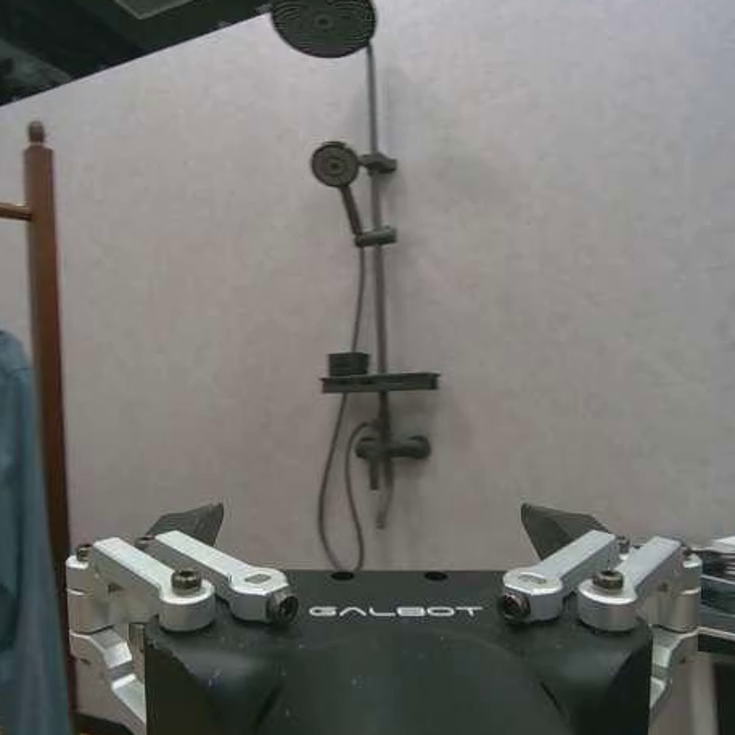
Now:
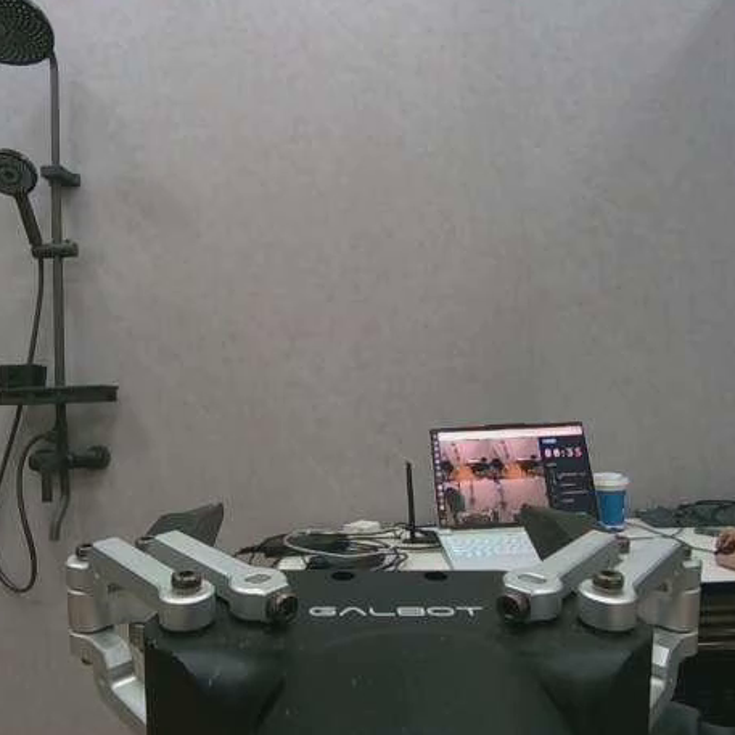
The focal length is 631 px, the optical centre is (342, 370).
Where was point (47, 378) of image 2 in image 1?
[369, 366]
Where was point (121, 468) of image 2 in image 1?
[443, 460]
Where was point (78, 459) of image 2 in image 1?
[399, 448]
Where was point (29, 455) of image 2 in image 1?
[355, 443]
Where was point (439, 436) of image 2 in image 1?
out of view
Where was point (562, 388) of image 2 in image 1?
out of view
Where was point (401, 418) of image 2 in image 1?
out of view
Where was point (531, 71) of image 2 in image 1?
out of view
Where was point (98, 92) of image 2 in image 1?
[412, 72]
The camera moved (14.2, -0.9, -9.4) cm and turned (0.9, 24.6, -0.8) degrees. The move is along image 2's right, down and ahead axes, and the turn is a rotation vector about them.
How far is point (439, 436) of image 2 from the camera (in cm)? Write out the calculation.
In image 1: out of view, so can't triangulate
Estimated depth ≈ 140.8 cm
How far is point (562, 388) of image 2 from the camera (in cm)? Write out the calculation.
In image 1: out of view, so can't triangulate
Estimated depth ≈ 158.8 cm
